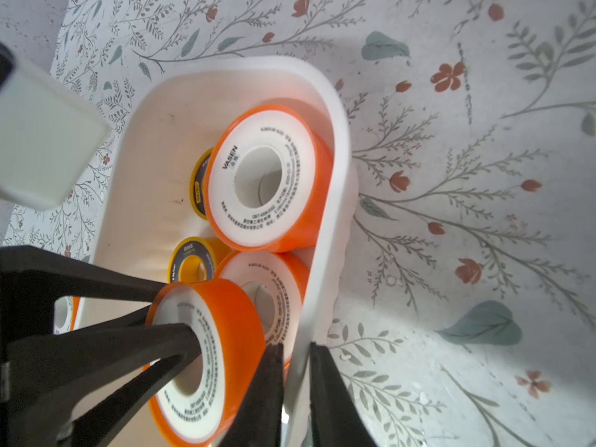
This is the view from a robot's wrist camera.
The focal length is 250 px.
- In a left-right mirrored copy of this photo, which side shows the white plastic tub at pixel (195,100), left or right?
- Right
- Does a rightward nudge carry the white plastic tub at pixel (195,100) away from the centre or toward the centre of the image?
- Toward the centre
